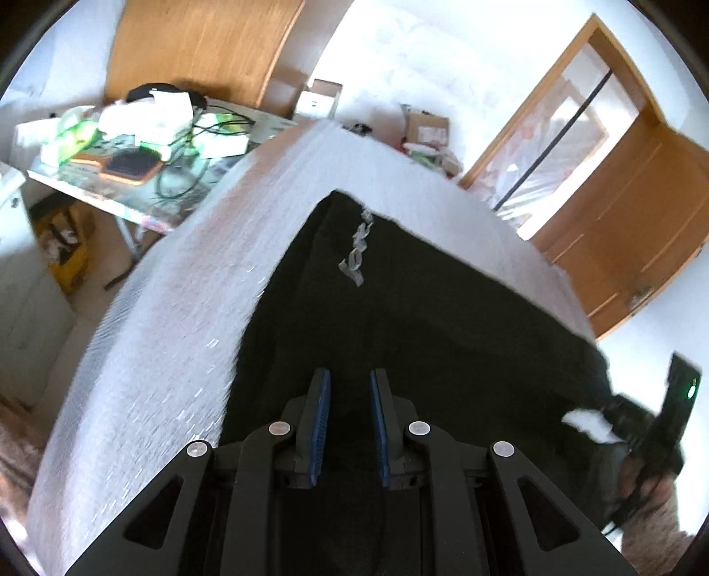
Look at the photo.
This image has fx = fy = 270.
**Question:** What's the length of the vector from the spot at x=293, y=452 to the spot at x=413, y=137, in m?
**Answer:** 1.29 meters

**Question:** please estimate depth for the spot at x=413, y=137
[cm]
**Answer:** 104 centimeters

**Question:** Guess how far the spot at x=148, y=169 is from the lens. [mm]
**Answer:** 334 millimeters

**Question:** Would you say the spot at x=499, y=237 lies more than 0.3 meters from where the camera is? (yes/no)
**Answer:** yes

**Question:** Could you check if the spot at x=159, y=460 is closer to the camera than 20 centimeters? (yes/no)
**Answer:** yes

